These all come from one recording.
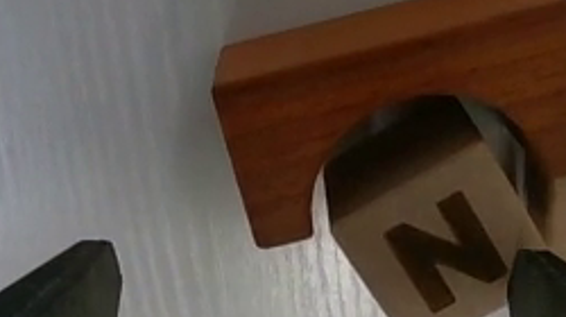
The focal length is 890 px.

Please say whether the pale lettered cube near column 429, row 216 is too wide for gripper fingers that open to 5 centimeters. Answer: nope
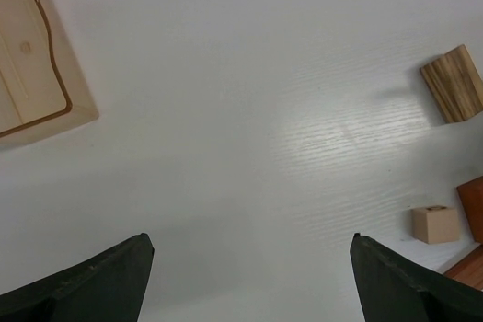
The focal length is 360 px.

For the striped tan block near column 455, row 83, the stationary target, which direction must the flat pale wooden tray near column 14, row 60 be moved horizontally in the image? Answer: right
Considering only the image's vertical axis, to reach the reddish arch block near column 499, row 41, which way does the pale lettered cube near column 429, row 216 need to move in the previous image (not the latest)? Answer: up
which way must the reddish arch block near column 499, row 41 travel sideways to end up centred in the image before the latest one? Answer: left
